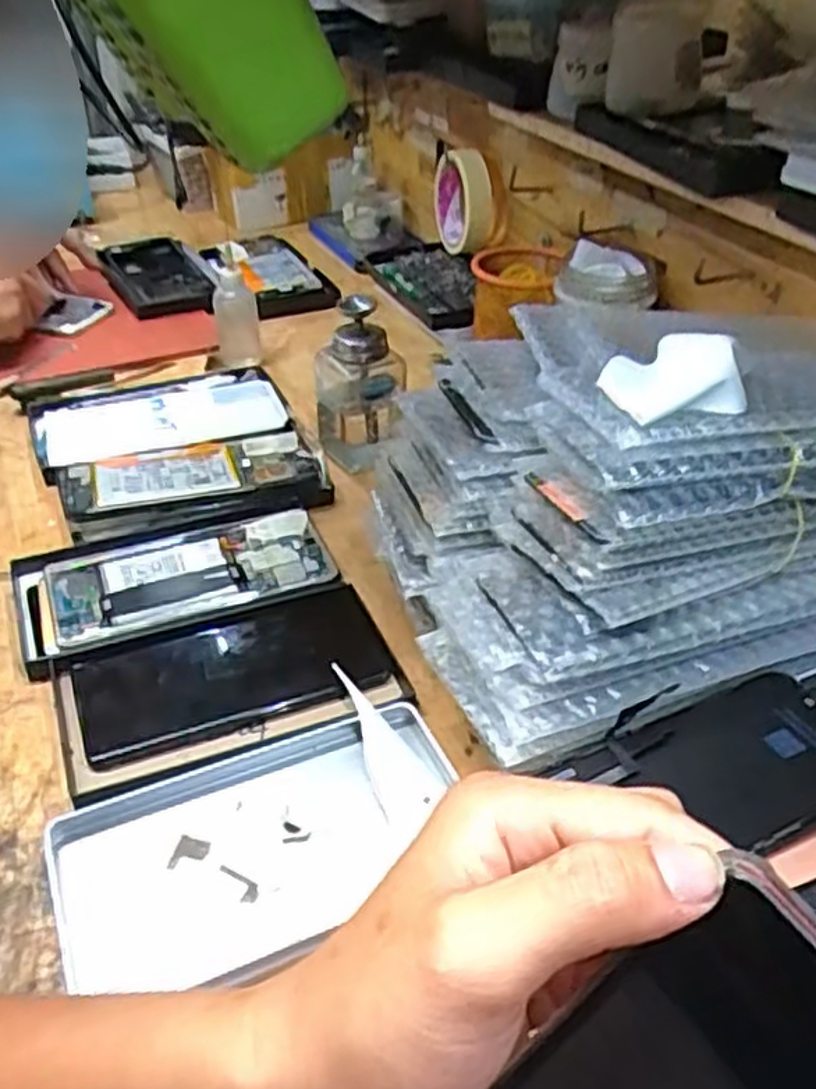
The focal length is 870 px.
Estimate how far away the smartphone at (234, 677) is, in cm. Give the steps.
Edges: (79, 717), (379, 630)
Actual size across the view ≈ 17.1 cm
Size in the image = √((379 - 79)² + (717 - 630)²) = 312 px
Depth = focal length · actual size / size in the image = 870 · 17.1 / 312 = 47.7 cm
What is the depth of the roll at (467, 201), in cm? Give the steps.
Edges: (459, 148), (469, 254)
Actual size across the view ≈ 10.7 cm
Size in the image = √((469 - 459)² + (254 - 148)²) = 106 px
Depth = focal length · actual size / size in the image = 870 · 10.7 / 106 = 87.8 cm
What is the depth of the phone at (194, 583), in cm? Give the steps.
Edges: (16, 625), (313, 523)
Actual size across the view ≈ 19.1 cm
Size in the image = √((313 - 16)² + (625 - 523)²) = 314 px
Depth = focal length · actual size / size in the image = 870 · 19.1 / 314 = 52.9 cm
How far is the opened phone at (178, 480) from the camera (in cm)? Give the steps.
Edges: (57, 487), (324, 458)
Actual size across the view ≈ 18.8 cm
Size in the image = √((324 - 57)² + (487 - 458)²) = 269 px
Depth = focal length · actual size / size in the image = 870 · 18.8 / 269 = 60.8 cm
